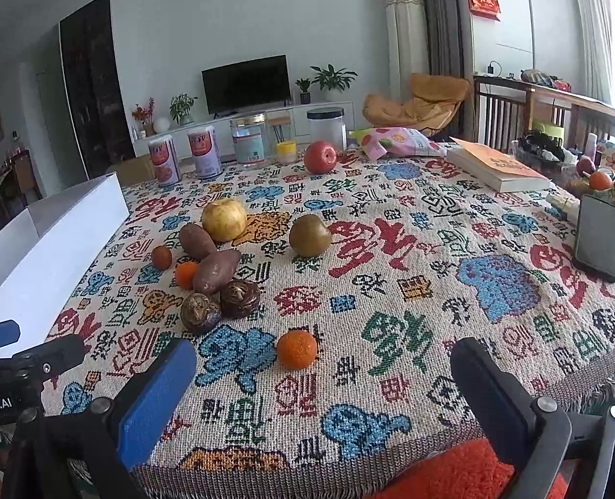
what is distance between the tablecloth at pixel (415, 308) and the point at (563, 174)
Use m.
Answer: 0.756
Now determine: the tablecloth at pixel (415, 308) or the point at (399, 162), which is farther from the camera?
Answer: point at (399, 162)
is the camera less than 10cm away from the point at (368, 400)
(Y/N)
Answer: N.
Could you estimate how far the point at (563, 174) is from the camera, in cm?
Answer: 60.2
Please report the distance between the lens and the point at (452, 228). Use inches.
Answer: 14.7
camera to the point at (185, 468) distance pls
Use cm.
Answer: 15.9
